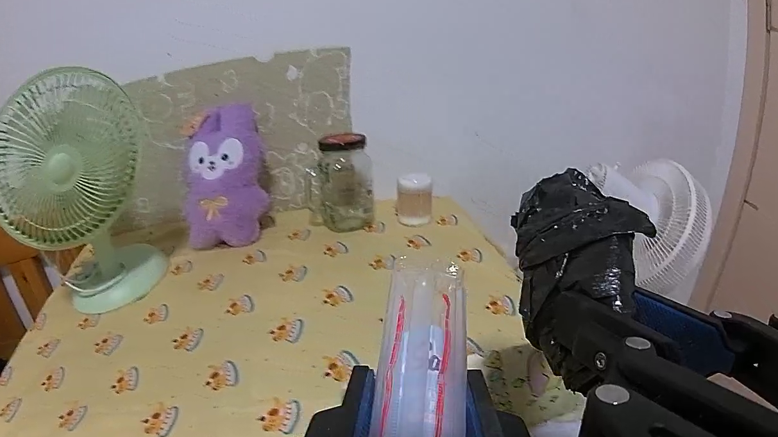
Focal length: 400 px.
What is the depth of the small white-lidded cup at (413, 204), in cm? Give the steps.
Physical size ≈ 8.1 cm
Edge pixels: (413, 226), (415, 174)
Apparent size = √((415 − 413)² + (226 − 174)²) = 52 px
Distance from the camera = focal length × physical size / apparent size = 400 × 8.1 / 52 = 62.3 cm
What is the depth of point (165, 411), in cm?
29.7
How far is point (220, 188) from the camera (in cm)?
52.4
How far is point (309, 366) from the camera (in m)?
0.359
